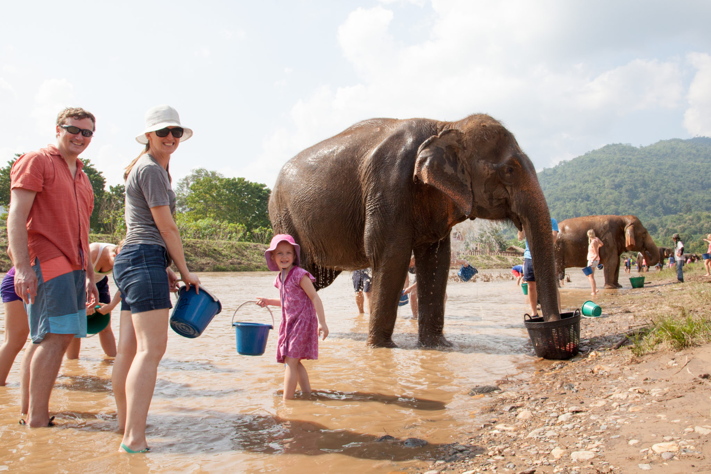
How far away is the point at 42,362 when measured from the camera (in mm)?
3266

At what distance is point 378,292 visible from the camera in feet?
19.3

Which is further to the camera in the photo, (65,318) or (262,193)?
(262,193)

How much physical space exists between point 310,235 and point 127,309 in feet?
11.9

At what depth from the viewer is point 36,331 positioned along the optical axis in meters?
3.29

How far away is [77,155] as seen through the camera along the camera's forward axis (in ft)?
12.1

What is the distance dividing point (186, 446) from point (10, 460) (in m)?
0.94

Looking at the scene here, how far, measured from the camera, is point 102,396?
13.6ft

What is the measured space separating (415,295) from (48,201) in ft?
25.1

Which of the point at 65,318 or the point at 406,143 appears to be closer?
the point at 65,318

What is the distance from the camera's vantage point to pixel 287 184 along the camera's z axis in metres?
6.95

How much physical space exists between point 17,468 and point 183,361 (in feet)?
9.47

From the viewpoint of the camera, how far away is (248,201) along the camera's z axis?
182 feet

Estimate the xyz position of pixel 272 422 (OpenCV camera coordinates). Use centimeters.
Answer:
(-59, 130, 349)

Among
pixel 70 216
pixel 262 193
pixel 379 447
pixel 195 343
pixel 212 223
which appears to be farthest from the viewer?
pixel 262 193

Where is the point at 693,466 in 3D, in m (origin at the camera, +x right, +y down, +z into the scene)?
(1.48, 1.01, 2.18)

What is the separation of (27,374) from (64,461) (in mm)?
909

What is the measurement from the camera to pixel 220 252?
32.2 m

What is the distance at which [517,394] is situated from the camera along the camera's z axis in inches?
156

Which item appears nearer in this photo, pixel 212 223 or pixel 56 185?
pixel 56 185

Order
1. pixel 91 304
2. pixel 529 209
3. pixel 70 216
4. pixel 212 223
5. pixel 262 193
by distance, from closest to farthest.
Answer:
1. pixel 70 216
2. pixel 91 304
3. pixel 529 209
4. pixel 212 223
5. pixel 262 193

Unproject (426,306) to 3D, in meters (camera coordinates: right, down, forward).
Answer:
(0.92, 0.90, 6.45)

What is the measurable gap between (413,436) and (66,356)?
4354 mm
